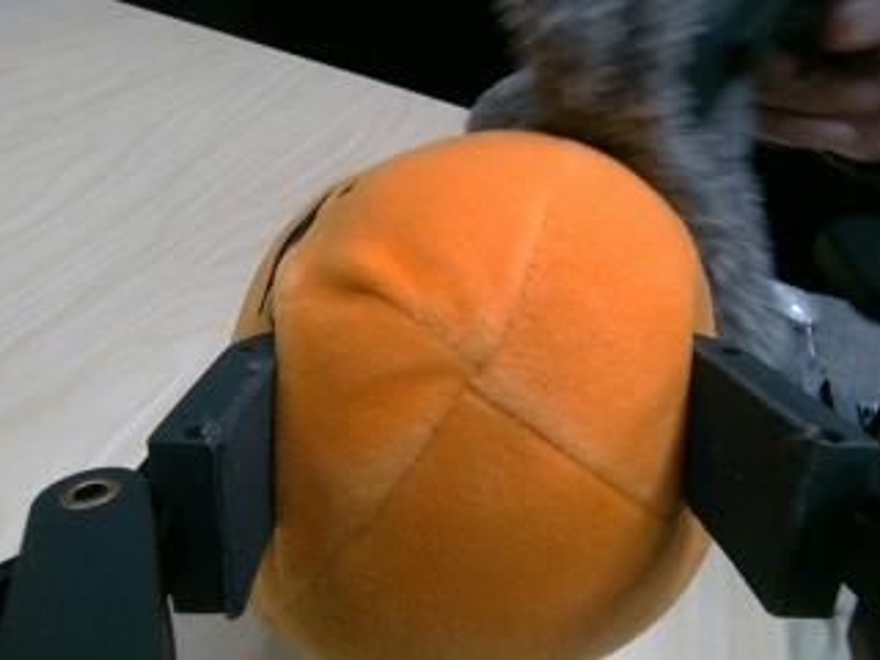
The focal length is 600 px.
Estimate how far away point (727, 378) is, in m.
0.082
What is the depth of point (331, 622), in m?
0.087
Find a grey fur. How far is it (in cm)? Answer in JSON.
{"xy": [595, 89], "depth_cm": 12.0}
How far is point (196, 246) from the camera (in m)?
0.285
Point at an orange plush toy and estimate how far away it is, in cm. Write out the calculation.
Pixel: (485, 292)
Edges: (279, 394), (686, 394)
Size in pixels = 686 − 279 = 407 px
Physical size ≈ 6.0 cm
Distance from the camera = focal length × physical size ÷ size in pixels = 600 × 6.0 ÷ 407 = 8.8 cm
